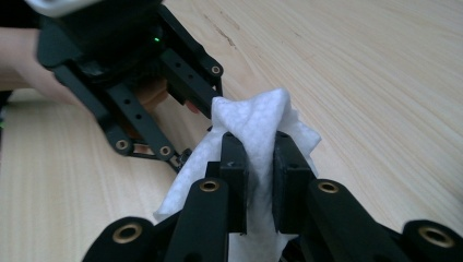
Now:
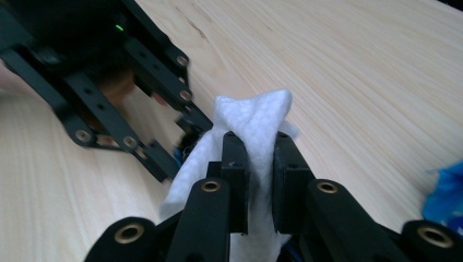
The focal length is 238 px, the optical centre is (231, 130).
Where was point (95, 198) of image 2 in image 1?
[129, 201]
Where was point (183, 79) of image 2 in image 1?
[216, 87]
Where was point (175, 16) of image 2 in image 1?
[204, 25]
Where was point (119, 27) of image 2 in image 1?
[157, 39]
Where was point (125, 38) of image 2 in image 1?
[161, 49]
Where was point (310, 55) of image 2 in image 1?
[341, 61]
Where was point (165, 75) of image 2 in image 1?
[201, 84]
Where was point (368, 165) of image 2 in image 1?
[407, 178]
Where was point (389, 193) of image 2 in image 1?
[432, 210]
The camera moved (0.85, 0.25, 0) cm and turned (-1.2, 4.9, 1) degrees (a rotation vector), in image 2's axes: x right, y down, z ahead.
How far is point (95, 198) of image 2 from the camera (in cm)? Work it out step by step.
Match in image 1: (129, 201)
Lens distortion: small
Corrected for the turn = (129, 201) rotated by (1.2, -4.9, -1) degrees = (106, 200)
Disparity in x = 106 - 95 = 11 px
Pixels from centre = 106 - 231 = -125 px
Depth = (focal length * move right - pixels from centre * move ahead) / disparity = (238 * 0.85 - (-125) * 0) / 11 = (202.3 - 0) / 11 = 202.3 / 11 = 18.4 cm
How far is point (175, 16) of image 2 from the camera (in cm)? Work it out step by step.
Match in image 1: (204, 25)
Lens distortion: small
Corrected for the turn = (204, 25) rotated by (1.2, -4.9, -1) degrees = (181, 18)
Disparity in x = 181 - 175 = 6 px, too small to triangulate
Depth by eye ≈ 32.6 cm
